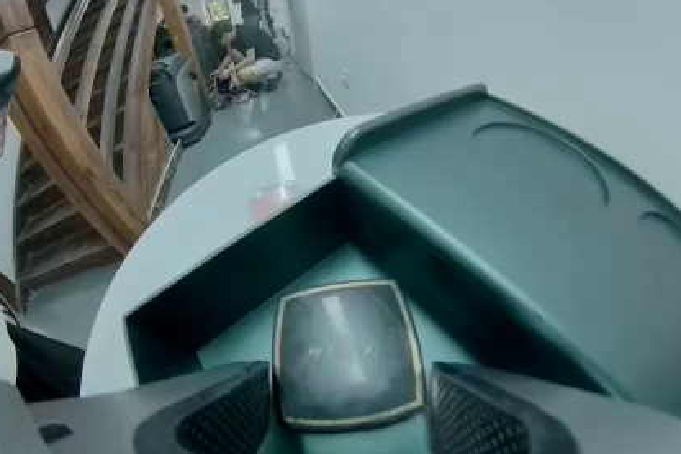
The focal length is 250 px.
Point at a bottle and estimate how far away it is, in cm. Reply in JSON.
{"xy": [346, 377], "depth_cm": 9.6}
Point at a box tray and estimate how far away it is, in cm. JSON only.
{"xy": [210, 317], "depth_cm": 11.7}
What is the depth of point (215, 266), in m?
0.102
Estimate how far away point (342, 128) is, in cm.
27.4
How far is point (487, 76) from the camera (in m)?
0.425
